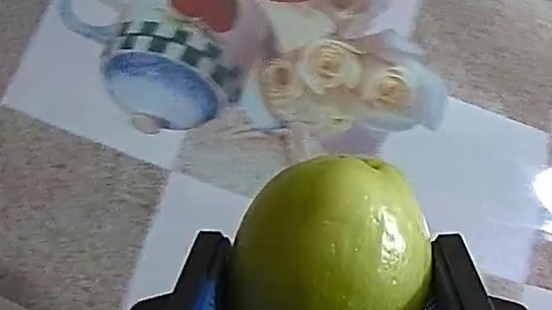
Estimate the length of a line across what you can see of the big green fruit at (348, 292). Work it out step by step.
Real size ≈ 3.4 cm
Edge pixels: (228, 275), (424, 303)
Size in the image = √((424 - 228)² + (303 - 275)²) = 198 px
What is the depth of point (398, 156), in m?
0.216
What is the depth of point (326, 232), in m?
0.098
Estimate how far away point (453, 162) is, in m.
0.220
